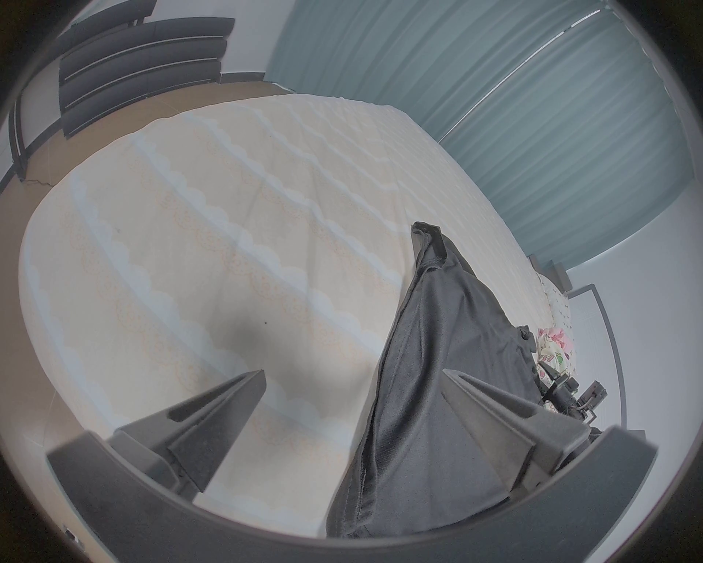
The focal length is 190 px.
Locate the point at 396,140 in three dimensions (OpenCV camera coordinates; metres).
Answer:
(0.131, -0.399, 0.455)

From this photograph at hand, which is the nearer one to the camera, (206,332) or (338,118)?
(206,332)

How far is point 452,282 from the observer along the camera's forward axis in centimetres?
25.1

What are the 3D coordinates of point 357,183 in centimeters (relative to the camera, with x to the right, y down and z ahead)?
(1.0, -13.7, 25.1)

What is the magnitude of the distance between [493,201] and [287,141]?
5.452 ft

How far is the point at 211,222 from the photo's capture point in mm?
126

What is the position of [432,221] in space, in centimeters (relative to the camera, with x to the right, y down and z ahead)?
(14.7, -10.7, 31.7)

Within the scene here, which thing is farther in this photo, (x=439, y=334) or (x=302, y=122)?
(x=302, y=122)

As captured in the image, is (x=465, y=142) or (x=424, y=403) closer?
(x=424, y=403)

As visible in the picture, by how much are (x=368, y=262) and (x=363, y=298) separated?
0.043 meters

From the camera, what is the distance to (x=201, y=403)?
0.174ft

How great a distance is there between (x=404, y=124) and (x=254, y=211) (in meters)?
0.853

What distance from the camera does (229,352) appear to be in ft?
0.336

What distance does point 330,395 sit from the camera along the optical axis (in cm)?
12.3

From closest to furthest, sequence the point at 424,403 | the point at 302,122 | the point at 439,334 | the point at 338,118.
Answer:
1. the point at 424,403
2. the point at 439,334
3. the point at 302,122
4. the point at 338,118

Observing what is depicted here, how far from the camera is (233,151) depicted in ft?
0.525

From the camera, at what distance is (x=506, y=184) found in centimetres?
109.3

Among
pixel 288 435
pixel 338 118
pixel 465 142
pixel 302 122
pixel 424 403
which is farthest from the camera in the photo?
pixel 465 142

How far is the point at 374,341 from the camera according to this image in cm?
16.1

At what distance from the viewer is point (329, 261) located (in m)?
0.170

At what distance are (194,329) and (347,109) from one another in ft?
1.818

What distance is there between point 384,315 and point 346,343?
50mm

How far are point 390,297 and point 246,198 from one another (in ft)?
0.548
